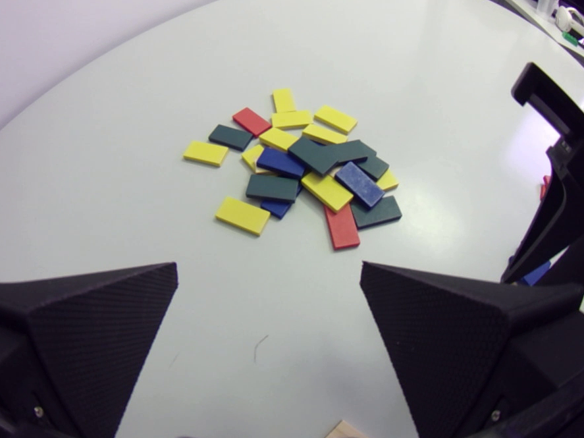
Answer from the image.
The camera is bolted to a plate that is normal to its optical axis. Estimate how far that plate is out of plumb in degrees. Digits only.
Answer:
62
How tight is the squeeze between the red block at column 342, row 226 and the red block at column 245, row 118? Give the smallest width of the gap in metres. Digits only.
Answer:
0.11
